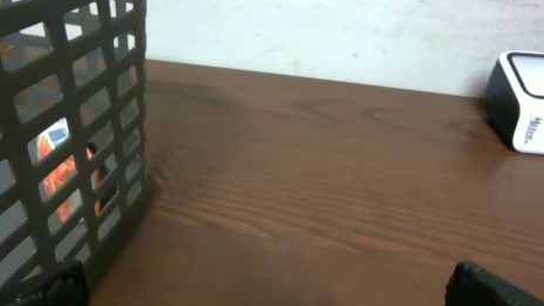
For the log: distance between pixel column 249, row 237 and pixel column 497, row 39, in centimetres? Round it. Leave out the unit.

47

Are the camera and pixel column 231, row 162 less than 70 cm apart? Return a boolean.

True

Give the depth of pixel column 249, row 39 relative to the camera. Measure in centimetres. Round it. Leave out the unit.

60

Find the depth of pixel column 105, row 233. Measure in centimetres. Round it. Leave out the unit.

26

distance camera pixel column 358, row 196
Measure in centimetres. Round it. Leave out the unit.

38

